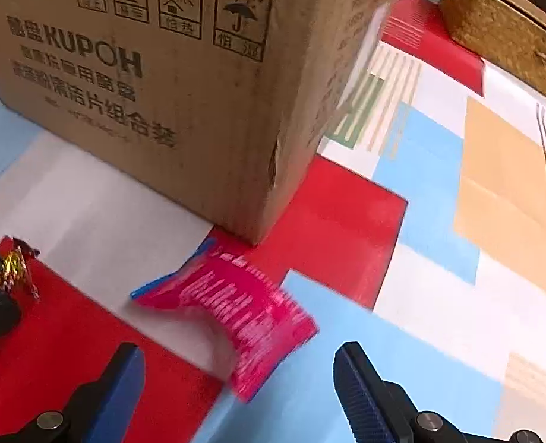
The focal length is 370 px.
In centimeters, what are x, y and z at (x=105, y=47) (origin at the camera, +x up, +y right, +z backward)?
(7.1, -6.5, -12.3)

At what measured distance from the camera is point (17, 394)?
13.0 centimetres

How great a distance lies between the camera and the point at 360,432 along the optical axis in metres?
0.087

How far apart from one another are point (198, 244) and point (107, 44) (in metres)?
0.110

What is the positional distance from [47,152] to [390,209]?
22.5cm

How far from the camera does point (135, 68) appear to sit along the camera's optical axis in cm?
12.6

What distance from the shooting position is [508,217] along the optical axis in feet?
0.799

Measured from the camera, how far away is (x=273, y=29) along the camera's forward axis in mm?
90

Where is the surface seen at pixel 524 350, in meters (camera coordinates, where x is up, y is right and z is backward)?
(-0.079, 0.166, -0.187)

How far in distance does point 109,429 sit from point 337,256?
5.92 inches

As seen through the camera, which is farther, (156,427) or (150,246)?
(150,246)

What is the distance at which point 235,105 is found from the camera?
4.67 inches

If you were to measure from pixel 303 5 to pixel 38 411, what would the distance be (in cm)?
19.1

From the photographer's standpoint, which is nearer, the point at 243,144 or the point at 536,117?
the point at 243,144

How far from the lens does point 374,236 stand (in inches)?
8.30

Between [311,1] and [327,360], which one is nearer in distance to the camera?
[311,1]

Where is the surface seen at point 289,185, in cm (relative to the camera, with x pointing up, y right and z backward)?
(1.7, 0.8, -16.8)

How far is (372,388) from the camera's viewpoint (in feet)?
0.287

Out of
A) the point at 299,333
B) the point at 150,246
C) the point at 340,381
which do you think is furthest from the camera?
the point at 150,246

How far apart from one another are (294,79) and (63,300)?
15.0 centimetres

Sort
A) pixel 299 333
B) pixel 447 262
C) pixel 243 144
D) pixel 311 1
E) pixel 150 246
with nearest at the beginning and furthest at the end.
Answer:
pixel 311 1 < pixel 243 144 < pixel 299 333 < pixel 150 246 < pixel 447 262

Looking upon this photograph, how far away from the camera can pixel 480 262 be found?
0.707 ft

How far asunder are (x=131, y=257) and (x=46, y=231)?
55 millimetres
